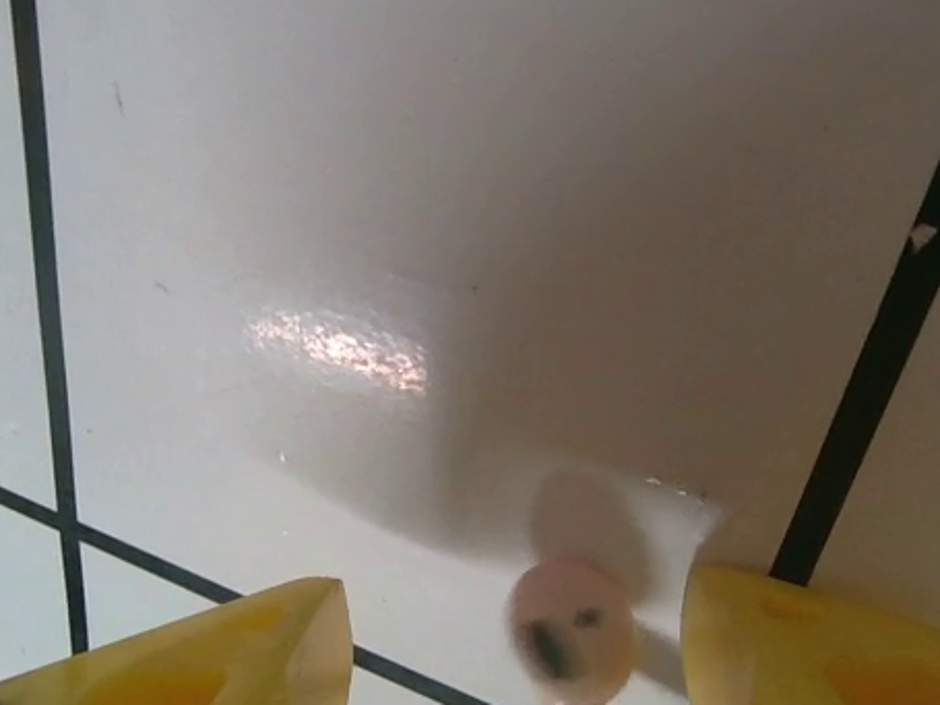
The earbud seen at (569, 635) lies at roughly 10 cm from the camera.
